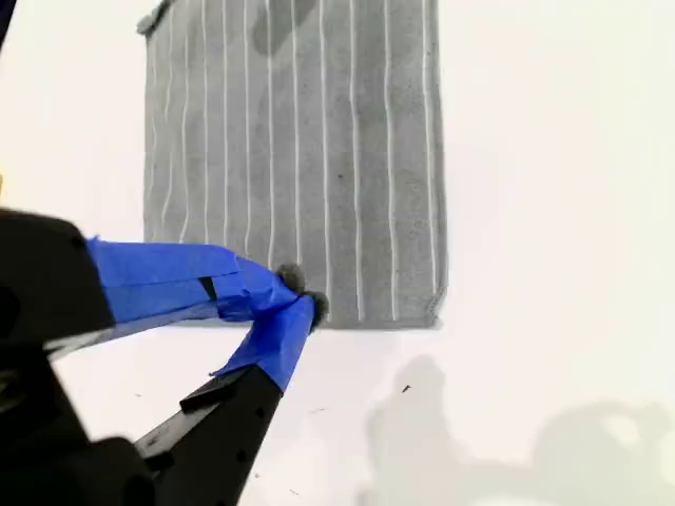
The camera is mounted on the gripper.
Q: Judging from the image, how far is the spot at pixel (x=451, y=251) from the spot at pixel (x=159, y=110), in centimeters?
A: 30.4cm
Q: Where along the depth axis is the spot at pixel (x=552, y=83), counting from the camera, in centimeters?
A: 23.1cm
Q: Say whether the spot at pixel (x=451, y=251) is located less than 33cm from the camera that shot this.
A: Yes
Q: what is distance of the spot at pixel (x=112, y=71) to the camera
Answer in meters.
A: 0.481m
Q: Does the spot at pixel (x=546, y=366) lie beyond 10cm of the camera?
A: Yes
